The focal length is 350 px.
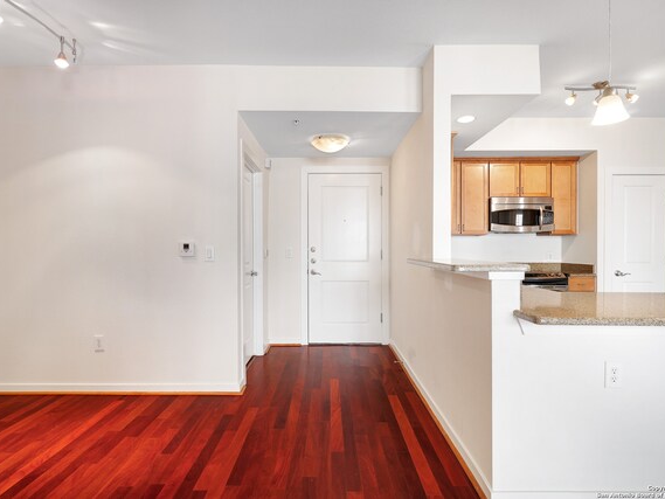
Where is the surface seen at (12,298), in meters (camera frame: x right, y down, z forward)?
(-2.52, 0.39, 2.68)

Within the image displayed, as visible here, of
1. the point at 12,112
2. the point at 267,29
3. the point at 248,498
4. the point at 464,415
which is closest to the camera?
the point at 248,498

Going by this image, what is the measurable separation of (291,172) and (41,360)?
287 cm

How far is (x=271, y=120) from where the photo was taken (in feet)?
9.55

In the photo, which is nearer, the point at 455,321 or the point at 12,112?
the point at 455,321

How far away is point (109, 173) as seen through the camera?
106 inches

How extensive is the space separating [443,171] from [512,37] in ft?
3.15

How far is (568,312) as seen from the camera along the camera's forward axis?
57.7 inches

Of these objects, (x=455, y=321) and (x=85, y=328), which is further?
(x=85, y=328)

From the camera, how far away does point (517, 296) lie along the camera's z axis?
61.7 inches

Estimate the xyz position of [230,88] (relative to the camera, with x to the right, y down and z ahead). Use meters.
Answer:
(-0.79, -1.25, 2.70)

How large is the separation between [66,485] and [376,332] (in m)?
3.05

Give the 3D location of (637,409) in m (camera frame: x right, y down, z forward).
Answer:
(1.31, 0.69, 1.54)

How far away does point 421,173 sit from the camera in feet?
9.06

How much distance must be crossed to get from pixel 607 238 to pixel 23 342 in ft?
18.2

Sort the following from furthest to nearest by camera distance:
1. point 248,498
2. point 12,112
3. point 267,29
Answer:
point 12,112 > point 267,29 > point 248,498

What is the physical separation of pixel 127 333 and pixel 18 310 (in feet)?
2.89

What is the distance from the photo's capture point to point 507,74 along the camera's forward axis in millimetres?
2462

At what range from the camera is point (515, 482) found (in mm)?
1562

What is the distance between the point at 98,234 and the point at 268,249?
1.70 metres

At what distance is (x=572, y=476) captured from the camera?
61.3 inches

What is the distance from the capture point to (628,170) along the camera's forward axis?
380cm
